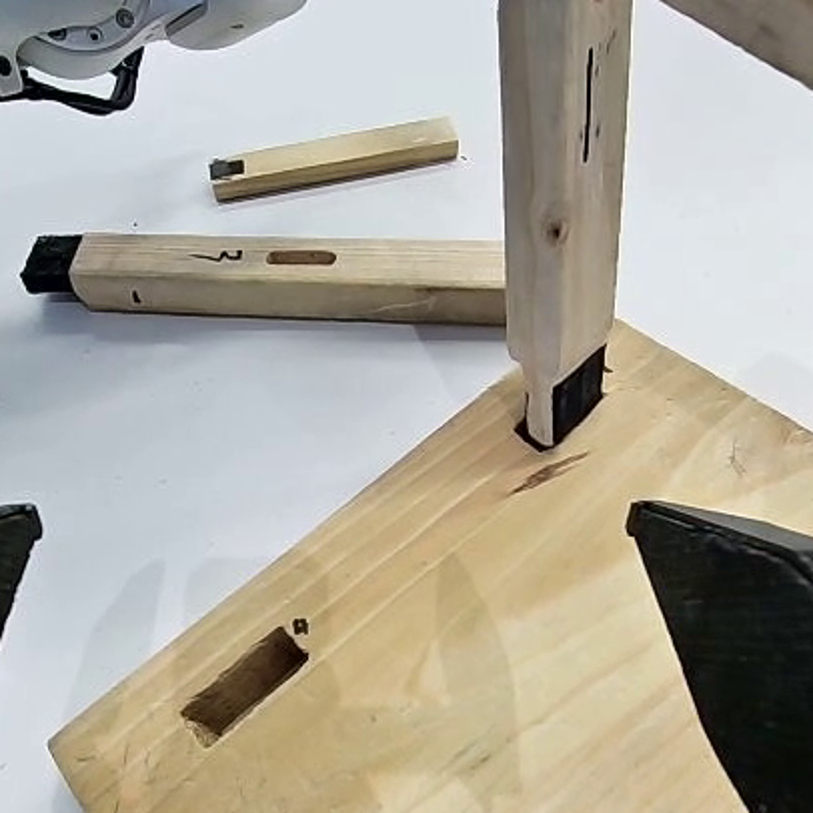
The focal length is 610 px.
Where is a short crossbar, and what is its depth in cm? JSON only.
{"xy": [335, 161], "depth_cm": 32.4}
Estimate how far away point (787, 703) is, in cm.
6.6
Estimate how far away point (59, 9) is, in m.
0.212
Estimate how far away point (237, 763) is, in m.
0.160
